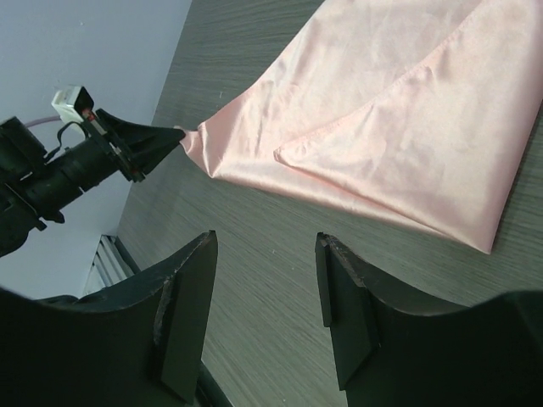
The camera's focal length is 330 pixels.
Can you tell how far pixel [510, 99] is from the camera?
around 22.2 cm
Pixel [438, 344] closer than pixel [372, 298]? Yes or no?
yes
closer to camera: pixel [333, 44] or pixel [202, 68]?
pixel [333, 44]
